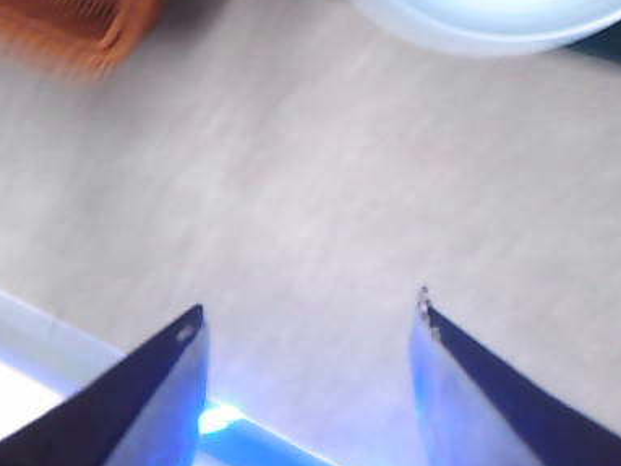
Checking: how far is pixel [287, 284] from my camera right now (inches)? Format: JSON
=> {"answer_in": 16.2}
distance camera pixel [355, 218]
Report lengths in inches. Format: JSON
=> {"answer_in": 15.6}
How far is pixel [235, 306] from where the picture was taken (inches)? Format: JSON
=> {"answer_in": 16.6}
